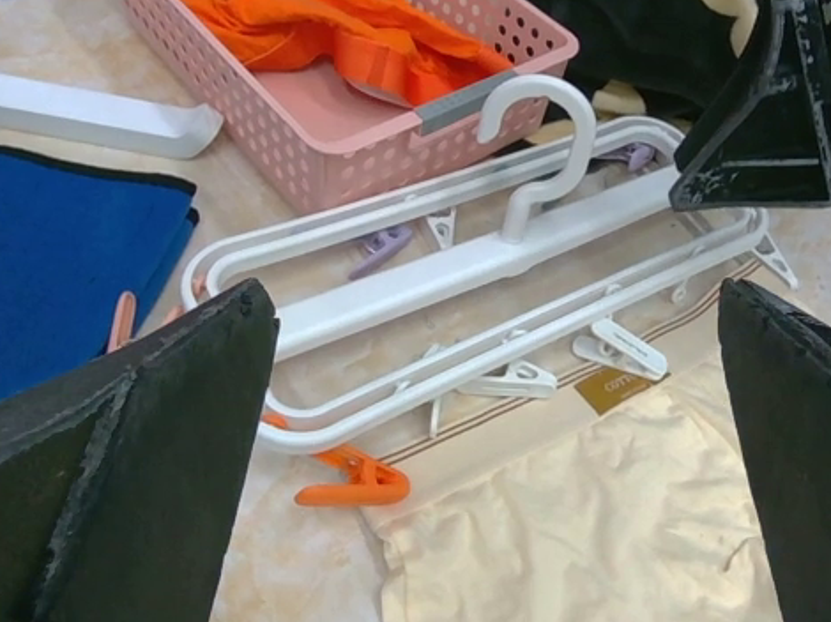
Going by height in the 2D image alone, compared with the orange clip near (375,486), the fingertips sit higher.
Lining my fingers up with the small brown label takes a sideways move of 6.5 centimeters to the right.
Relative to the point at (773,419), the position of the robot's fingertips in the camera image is higher.
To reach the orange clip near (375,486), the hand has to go left.
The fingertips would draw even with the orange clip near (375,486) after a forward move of 4.6 centimeters.
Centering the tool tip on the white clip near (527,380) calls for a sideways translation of 1.8 centimeters to the right.
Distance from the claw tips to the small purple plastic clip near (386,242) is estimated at 31.5 centimeters.
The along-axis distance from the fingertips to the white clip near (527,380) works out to 11.4 centimeters.
